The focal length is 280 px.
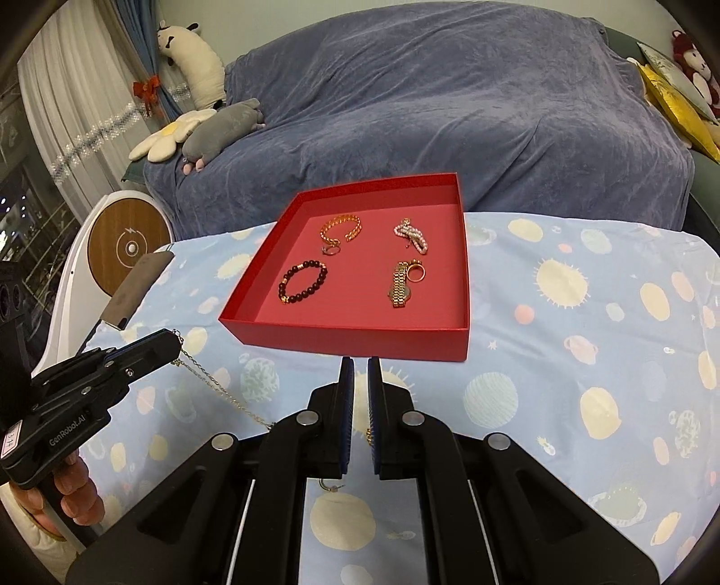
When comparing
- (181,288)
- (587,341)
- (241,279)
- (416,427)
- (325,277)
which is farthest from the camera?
(181,288)

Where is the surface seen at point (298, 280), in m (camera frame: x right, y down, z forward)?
(-0.077, -0.015, 0.342)

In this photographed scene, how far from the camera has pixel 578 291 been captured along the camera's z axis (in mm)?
224

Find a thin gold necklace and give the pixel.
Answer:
(216, 387)

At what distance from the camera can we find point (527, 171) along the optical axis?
23.63 inches

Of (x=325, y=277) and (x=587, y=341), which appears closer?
(x=587, y=341)

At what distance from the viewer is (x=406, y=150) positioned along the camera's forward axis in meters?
0.68

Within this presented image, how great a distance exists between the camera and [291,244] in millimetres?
390

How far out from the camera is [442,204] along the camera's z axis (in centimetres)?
36.2

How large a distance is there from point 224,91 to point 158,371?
5.660 feet

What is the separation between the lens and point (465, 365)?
21.8 cm

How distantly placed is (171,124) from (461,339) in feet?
5.34

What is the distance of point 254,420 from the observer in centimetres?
22.9

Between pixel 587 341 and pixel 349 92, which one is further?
pixel 349 92

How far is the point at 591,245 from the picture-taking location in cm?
25.3

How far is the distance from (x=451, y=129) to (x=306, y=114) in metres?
0.70

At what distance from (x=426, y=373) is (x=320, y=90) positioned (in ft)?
4.02

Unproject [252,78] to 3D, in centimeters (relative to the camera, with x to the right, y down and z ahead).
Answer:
(-58.9, -116.7, 109.5)

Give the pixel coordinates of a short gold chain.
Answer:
[369,434]

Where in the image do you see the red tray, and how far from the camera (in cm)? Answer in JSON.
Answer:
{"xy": [351, 340], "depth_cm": 22.4}

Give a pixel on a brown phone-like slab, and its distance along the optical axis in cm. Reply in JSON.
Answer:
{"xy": [135, 288], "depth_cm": 44.5}
